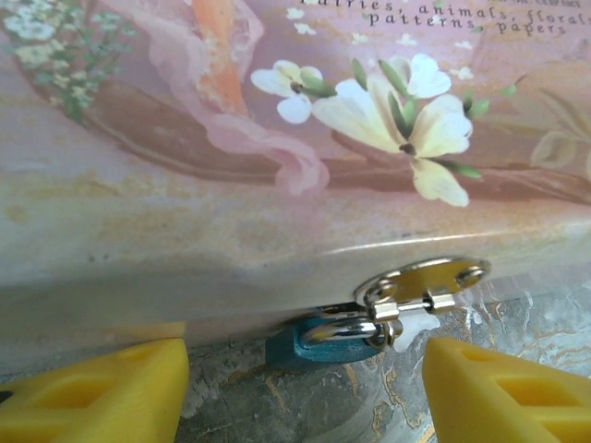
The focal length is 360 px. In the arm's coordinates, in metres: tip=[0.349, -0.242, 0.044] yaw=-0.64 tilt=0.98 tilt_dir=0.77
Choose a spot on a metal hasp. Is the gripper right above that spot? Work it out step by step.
Metal hasp: at (426, 281)
Spot straight below the gripper: (301, 355)
Error right in the picture ≈ 0.013 m
Error up in the picture ≈ 0.006 m
Picture right, in the arm's axes = (cos(yaw), sin(yaw)) = (cos(-0.64), sin(-0.64)) = (0.802, -0.597)
Picture up, in the arm's axes = (-sin(yaw), cos(yaw)) = (0.597, 0.802)
Move = error right × picture right + error up × picture up = 0.013 × (0.802, -0.597) + 0.006 × (0.597, 0.802) = (0.014, -0.003) m
Target = tip + move = (0.349, -0.242) + (0.014, -0.003) = (0.363, -0.245) m
Distance to move = √(0.014² + (-0.003)²) = 0.014 m
Lined up (within 0.02 m)? 0.014 < 0.02, so yes
